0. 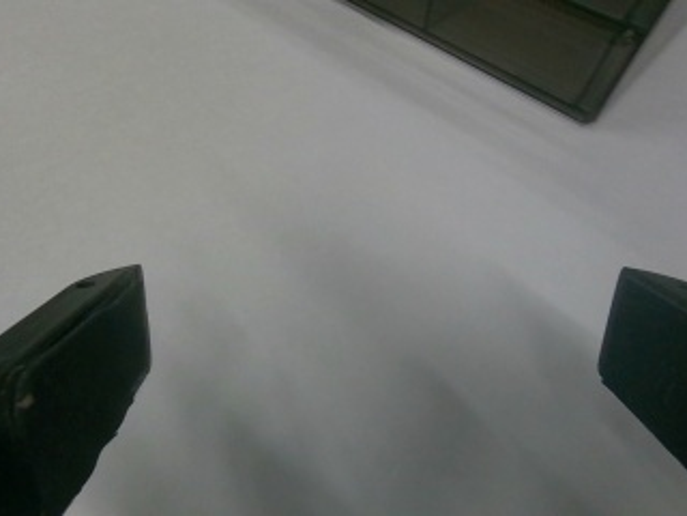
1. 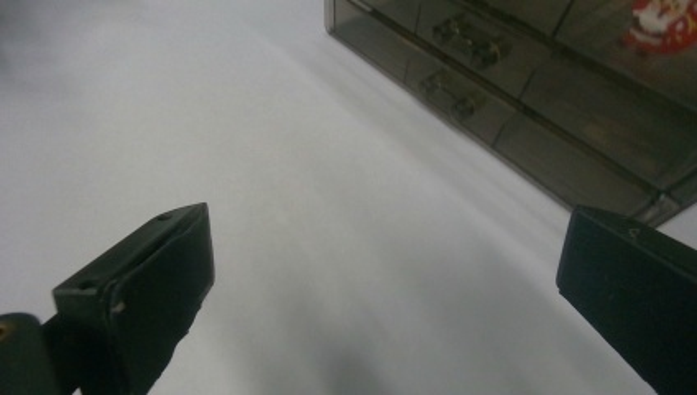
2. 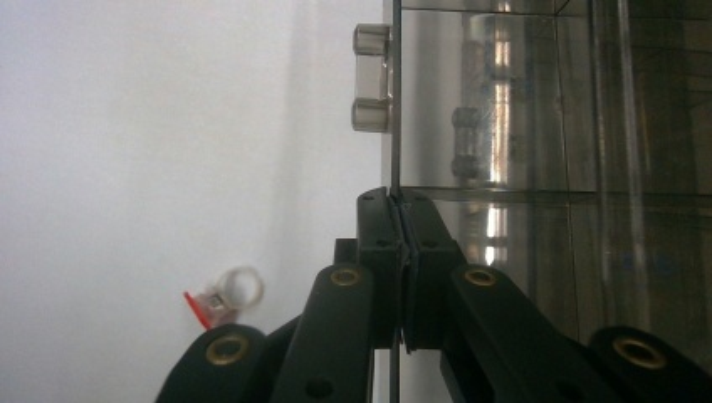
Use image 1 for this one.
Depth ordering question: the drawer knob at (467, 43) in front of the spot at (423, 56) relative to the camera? yes
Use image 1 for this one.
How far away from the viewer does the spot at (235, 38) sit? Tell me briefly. Looks like 0.263 m.
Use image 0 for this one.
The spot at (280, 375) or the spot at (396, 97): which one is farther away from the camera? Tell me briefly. I think the spot at (396, 97).
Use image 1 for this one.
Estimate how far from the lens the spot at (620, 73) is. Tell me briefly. It's about 0.136 m away.
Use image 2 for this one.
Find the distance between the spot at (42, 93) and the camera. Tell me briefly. 0.193 m from the camera.
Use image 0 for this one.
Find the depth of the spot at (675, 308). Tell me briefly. 0.075 m, roughly.
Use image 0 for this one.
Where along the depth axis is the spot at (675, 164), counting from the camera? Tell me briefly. About 0.174 m from the camera.
